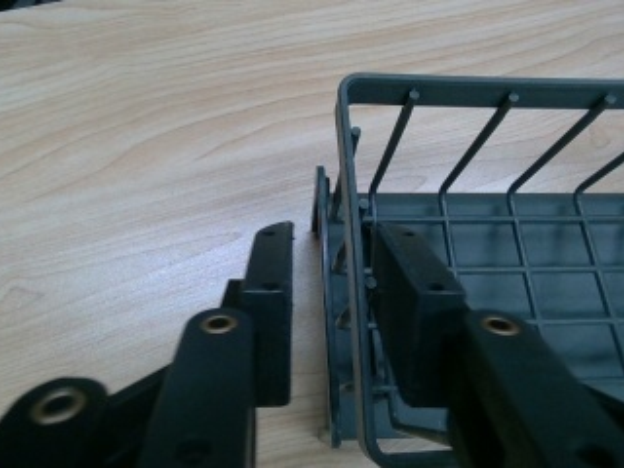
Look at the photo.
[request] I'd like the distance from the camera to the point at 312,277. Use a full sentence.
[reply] The distance from the camera to the point at 312,277 is 0.196 meters.
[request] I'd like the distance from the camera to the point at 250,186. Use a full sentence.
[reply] The distance from the camera to the point at 250,186 is 0.210 meters.
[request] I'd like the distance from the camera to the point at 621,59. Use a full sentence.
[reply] The distance from the camera to the point at 621,59 is 0.261 meters.
